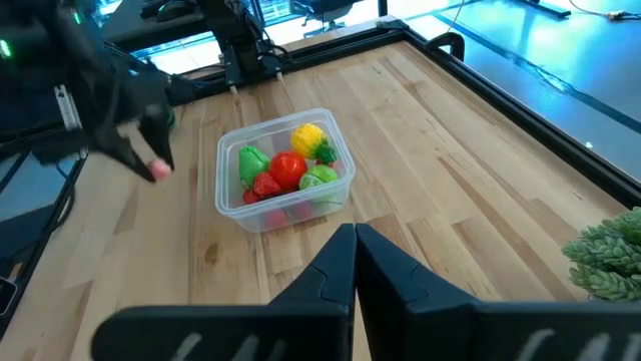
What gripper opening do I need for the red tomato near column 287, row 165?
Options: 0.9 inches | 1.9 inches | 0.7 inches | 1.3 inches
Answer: 1.9 inches
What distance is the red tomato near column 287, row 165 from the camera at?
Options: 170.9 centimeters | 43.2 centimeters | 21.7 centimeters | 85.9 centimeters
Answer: 43.2 centimeters
